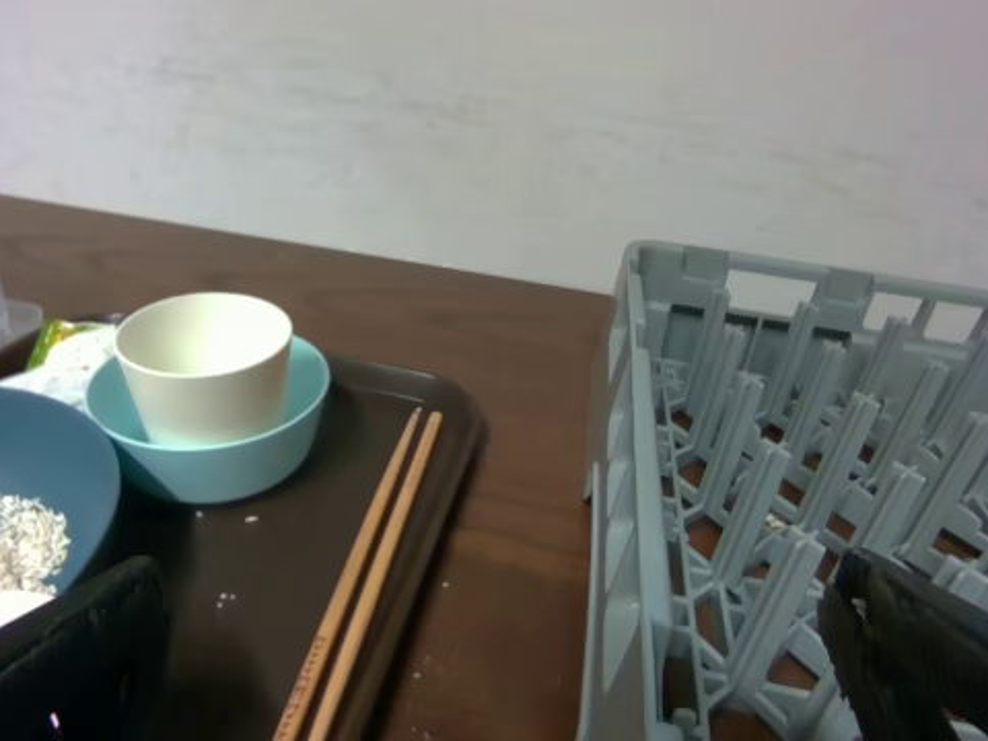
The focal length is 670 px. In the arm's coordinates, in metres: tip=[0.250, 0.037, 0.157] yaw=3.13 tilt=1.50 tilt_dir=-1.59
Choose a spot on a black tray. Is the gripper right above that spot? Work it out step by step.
Black tray: at (270, 562)
Spot straight below the gripper: below the picture
Offset right in the picture ≈ -0.088 m
Offset up in the picture ≈ 0.157 m
Picture right, in the arm's axes = (cos(yaw), sin(yaw)) = (cos(3.13), sin(3.13)) = (-1.000, 0.012)
Picture up, in the arm's axes = (-sin(yaw), cos(yaw)) = (-0.012, -1.000)
Move = offset right × picture right + offset up × picture up = -0.088 × (-1.000, 0.012) + 0.157 × (-0.012, -1.000) = (0.086, -0.158) m
Goal = tip + move = (0.250, 0.037) + (0.086, -0.158) = (0.336, -0.121) m
Distance to move = √(0.086² + (-0.158)²) = 0.180 m
Lined up (within 0.02 m)? 0.180 ≥ 0.02, so no
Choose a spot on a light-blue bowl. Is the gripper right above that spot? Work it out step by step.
Light-blue bowl: at (210, 474)
Spot straight below the gripper: below the picture
Offset right in the picture ≈ -0.117 m
Offset up in the picture ≈ 0.175 m
Picture right, in the arm's axes = (cos(yaw), sin(yaw)) = (cos(3.13), sin(3.13)) = (-1.000, 0.012)
Picture up, in the arm's axes = (-sin(yaw), cos(yaw)) = (-0.012, -1.000)
Move = offset right × picture right + offset up × picture up = -0.117 × (-1.000, 0.012) + 0.175 × (-0.012, -1.000) = (0.115, -0.176) m
Goal = tip + move = (0.250, 0.037) + (0.115, -0.176) = (0.365, -0.139) m
Distance to move = √(0.115² + (-0.176)²) = 0.210 m
Lined up (within 0.02 m)? 0.210 ≥ 0.02, so no
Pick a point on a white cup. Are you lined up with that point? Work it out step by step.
White cup: at (206, 340)
Spot straight below the gripper: below the picture
Offset right in the picture ≈ -0.134 m
Offset up in the picture ≈ 0.228 m
Picture right, in the arm's axes = (cos(yaw), sin(yaw)) = (cos(3.13), sin(3.13)) = (-1.000, 0.012)
Picture up, in the arm's axes = (-sin(yaw), cos(yaw)) = (-0.012, -1.000)
Move = offset right × picture right + offset up × picture up = -0.134 × (-1.000, 0.012) + 0.228 × (-0.012, -1.000) = (0.131, -0.230) m
Goal = tip + move = (0.250, 0.037) + (0.131, -0.230) = (0.381, -0.193) m
Distance to move = √(0.131² + (-0.230)²) = 0.265 m
Lined up (within 0.02 m)? 0.265 ≥ 0.02, so no
